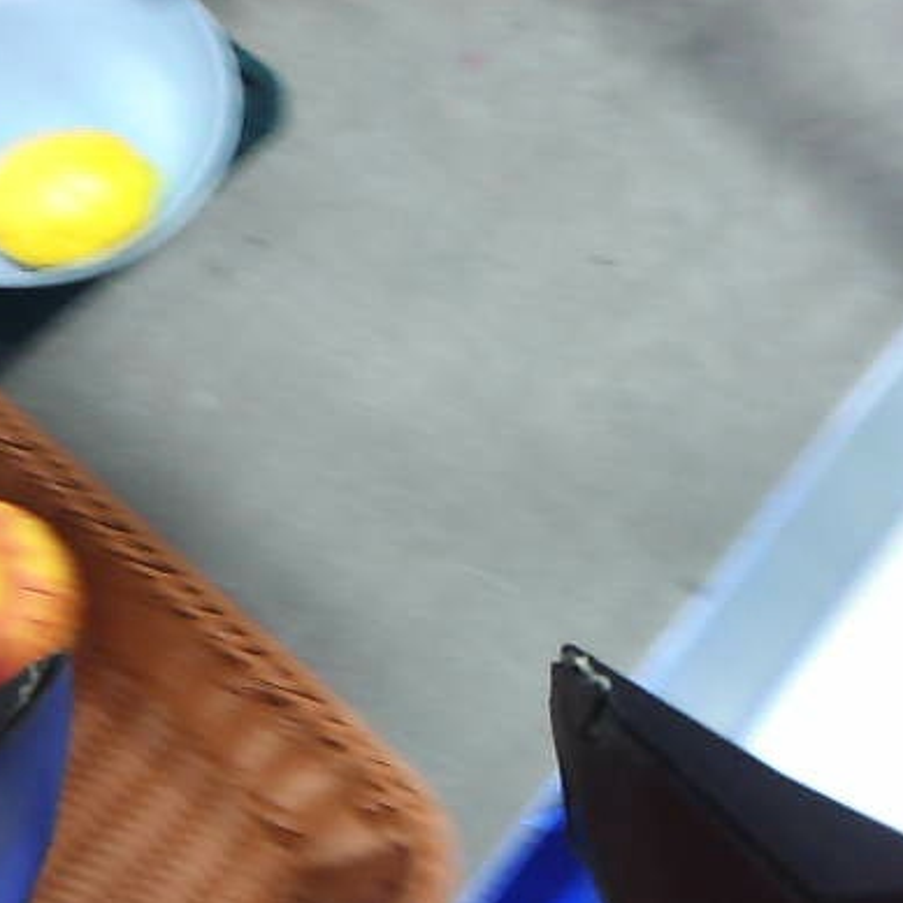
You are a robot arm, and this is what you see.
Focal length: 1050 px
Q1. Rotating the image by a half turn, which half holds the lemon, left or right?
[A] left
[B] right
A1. B

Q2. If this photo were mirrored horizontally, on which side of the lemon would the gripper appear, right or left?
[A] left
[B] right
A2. A

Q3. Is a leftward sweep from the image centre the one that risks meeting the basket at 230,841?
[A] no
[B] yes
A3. B

